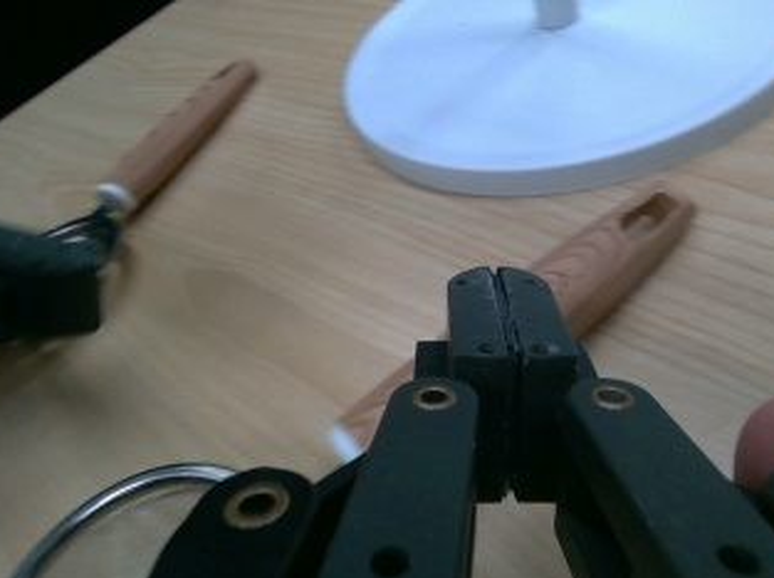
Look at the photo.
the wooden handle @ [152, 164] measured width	2 centimetres.
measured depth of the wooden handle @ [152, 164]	26 centimetres.
